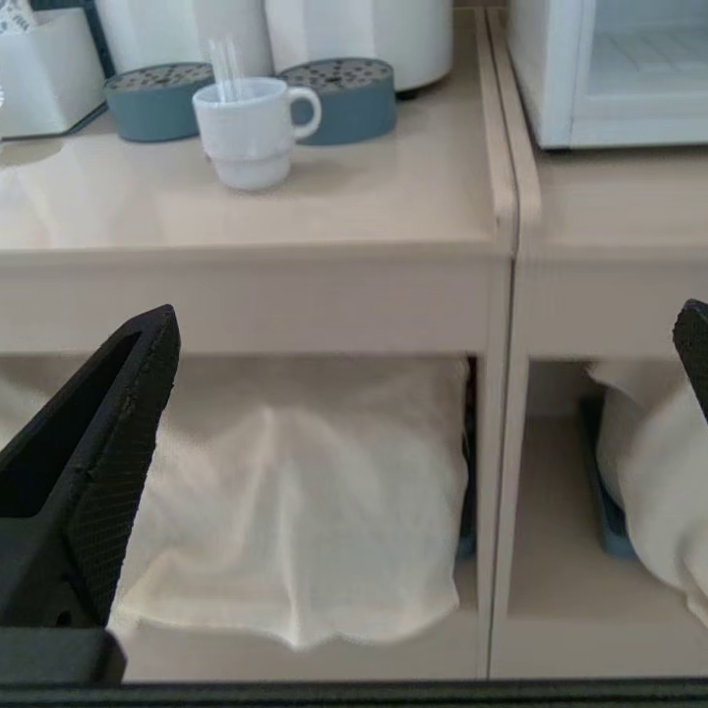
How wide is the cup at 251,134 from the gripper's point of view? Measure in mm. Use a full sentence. A gripper closing on the cup at 251,134 needs an opening of about 99 mm.
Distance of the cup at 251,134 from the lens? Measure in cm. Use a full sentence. The distance between the lens and the cup at 251,134 is 49.7 cm.
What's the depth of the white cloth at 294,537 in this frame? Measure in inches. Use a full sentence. Along the camera's viewing axis, the white cloth at 294,537 is 29.6 in out.
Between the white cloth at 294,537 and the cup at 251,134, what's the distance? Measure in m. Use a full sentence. The direct distance between the white cloth at 294,537 and the cup at 251,134 works out to 0.462 m.
